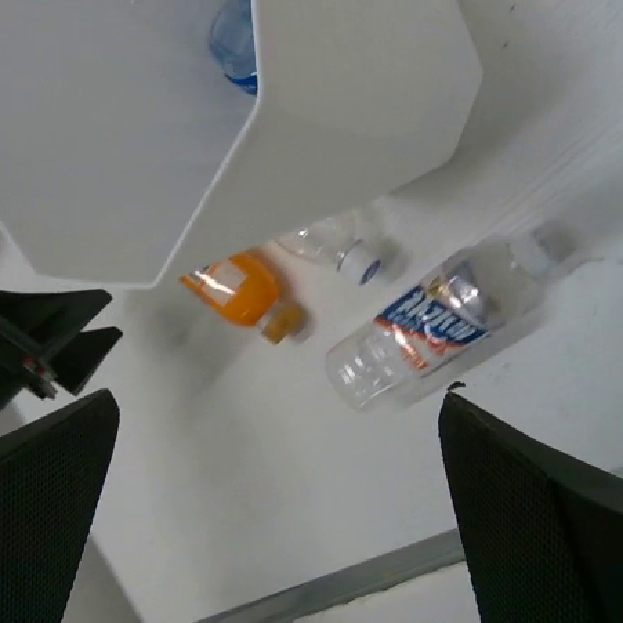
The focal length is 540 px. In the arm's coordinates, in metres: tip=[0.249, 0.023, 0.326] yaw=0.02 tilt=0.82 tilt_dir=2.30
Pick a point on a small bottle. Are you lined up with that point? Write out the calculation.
Small bottle: pixel (503, 290)
Going straight down, the gripper lands at: (538, 258)
Offset right in the picture ~ -0.023 m
Offset up in the picture ~ -0.028 m
Picture right, in the arm's axes = (cos(yaw), sin(yaw)) = (cos(0.02), sin(0.02)) = (1.000, 0.020)
Picture up, in the arm's axes = (-sin(yaw), cos(yaw)) = (-0.020, 1.000)
Move = offset right * picture right + offset up * picture up = -0.023 * (1.000, 0.020) + (-0.028) * (-0.020, 1.000) = (-0.022, -0.028) m
Goal = tip + move = (0.249, 0.023) + (-0.022, -0.028) = (0.227, -0.005) m
Distance to move = sqrt((-0.022)**2 + (-0.028)**2) = 0.036 m
Lined up (within 0.02 m)? 0.036 >= 0.02, so no
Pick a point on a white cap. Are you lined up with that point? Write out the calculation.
White cap: pixel (359, 265)
Going straight down, the gripper lands at: (538, 258)
Offset right in the picture ~ -0.125 m
Offset up in the picture ~ -0.012 m
Picture right, in the arm's axes = (cos(yaw), sin(yaw)) = (cos(0.02), sin(0.02)) = (1.000, 0.020)
Picture up, in the arm's axes = (-sin(yaw), cos(yaw)) = (-0.020, 1.000)
Move = offset right * picture right + offset up * picture up = -0.125 * (1.000, 0.020) + (-0.012) * (-0.020, 1.000) = (-0.125, -0.015) m
Goal = tip + move = (0.249, 0.023) + (-0.125, -0.015) = (0.124, 0.008) m
Distance to move = sqrt((-0.125)**2 + (-0.015)**2) = 0.126 m
Lined up (within 0.02 m)? 0.126 >= 0.02, so no
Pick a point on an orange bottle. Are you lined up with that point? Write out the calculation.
Orange bottle: pixel (236, 286)
Going straight down, the gripper lands at: (538, 258)
Offset right in the picture ~ -0.245 m
Offset up in the picture ~ -0.042 m
Picture right, in the arm's axes = (cos(yaw), sin(yaw)) = (cos(0.02), sin(0.02)) = (1.000, 0.020)
Picture up, in the arm's axes = (-sin(yaw), cos(yaw)) = (-0.020, 1.000)
Move = offset right * picture right + offset up * picture up = -0.245 * (1.000, 0.020) + (-0.042) * (-0.020, 1.000) = (-0.244, -0.047) m
Goal = tip + move = (0.249, 0.023) + (-0.244, -0.047) = (0.005, -0.024) m
Distance to move = sqrt((-0.244)**2 + (-0.047)**2) = 0.248 m
Lined up (within 0.02 m)? 0.248 >= 0.02, so no
